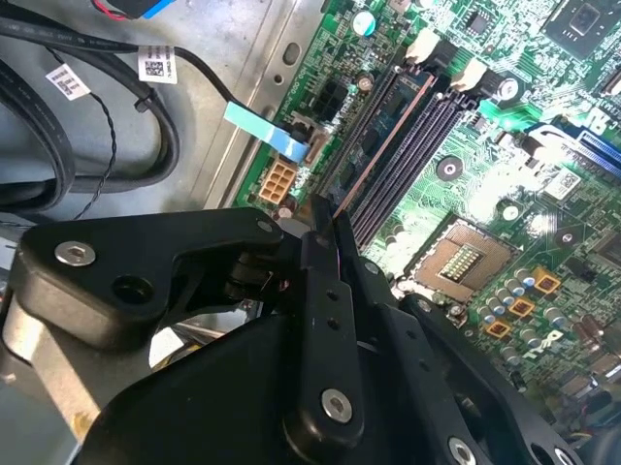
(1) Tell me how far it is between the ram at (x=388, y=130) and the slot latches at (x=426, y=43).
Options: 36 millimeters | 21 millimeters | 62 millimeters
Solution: 36 millimeters
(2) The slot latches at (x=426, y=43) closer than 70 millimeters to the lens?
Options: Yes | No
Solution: No
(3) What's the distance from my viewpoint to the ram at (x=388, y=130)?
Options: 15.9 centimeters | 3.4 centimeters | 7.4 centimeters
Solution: 15.9 centimeters
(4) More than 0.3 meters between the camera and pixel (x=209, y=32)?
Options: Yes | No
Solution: No
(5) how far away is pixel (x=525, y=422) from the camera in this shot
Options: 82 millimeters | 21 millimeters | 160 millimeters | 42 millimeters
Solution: 82 millimeters
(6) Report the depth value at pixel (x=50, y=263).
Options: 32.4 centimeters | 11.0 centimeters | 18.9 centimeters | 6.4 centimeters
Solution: 6.4 centimeters
